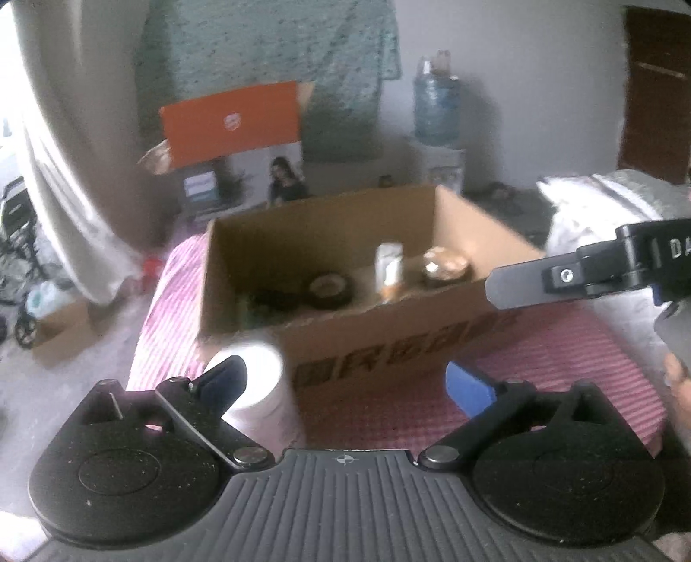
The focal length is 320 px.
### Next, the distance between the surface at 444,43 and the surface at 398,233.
Close to 155.8 cm.

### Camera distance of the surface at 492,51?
The depth is 134.5 cm.

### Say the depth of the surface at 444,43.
Close to 130.3 cm.

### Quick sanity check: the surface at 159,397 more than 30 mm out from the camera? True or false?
True.

